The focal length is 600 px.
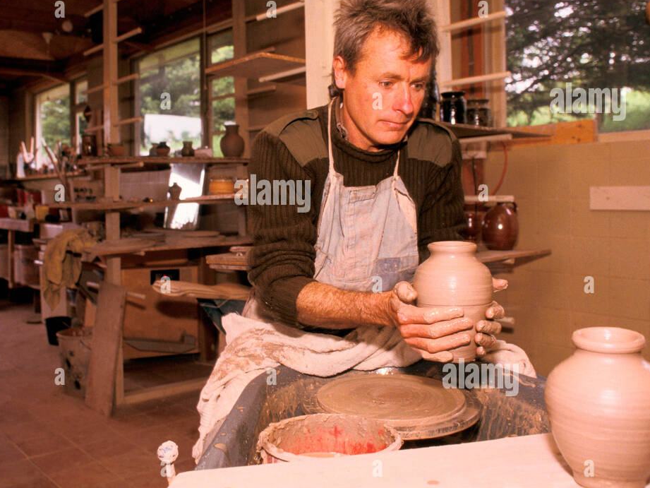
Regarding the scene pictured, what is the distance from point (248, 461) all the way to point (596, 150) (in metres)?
2.66

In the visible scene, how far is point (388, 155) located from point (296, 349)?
0.73 metres

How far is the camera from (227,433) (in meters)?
1.37

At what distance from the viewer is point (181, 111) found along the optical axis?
6.29 meters

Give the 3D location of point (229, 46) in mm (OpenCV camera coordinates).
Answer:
(-933, -1927, 5785)

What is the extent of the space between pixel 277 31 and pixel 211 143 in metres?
1.36

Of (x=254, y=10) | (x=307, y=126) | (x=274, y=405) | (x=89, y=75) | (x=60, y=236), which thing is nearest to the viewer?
(x=274, y=405)

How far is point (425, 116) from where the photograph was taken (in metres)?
2.90

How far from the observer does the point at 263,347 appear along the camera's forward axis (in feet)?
6.35

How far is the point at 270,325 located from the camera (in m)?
2.07

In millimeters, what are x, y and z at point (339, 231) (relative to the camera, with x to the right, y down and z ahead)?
(48, -44, 2067)

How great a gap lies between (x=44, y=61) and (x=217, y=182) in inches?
209

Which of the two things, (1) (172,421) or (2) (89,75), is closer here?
(1) (172,421)

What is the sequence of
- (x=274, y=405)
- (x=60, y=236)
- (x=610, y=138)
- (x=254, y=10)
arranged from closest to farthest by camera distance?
(x=274, y=405), (x=610, y=138), (x=60, y=236), (x=254, y=10)

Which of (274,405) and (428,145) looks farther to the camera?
(428,145)

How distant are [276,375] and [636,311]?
2.24 metres

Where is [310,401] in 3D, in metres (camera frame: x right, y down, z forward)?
(-0.04, 0.45, 1.76)

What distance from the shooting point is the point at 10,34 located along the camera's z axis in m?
7.64

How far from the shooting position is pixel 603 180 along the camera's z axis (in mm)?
3310

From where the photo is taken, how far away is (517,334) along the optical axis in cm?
372

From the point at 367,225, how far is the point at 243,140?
2876 millimetres

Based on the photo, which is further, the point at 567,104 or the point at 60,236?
the point at 60,236

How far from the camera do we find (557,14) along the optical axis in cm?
369
